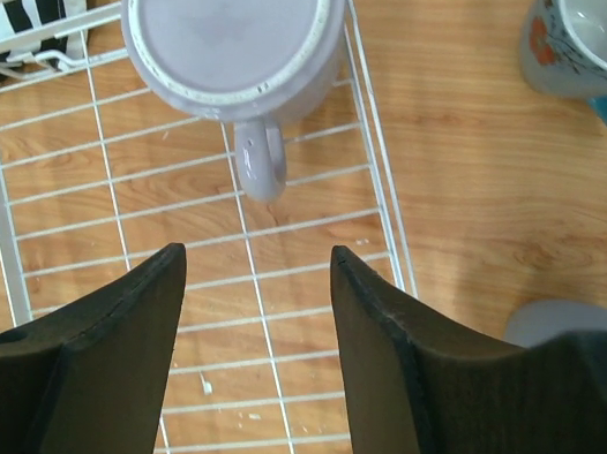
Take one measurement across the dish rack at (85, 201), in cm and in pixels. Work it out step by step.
Physical size ≈ 27.4 cm
Edges: (4, 282), (395, 195)
Size in pixels = √((395 − 4)² + (282 − 195)²) = 401 px
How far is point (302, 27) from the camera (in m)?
0.19
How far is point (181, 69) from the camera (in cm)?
19.7
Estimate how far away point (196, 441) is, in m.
0.34
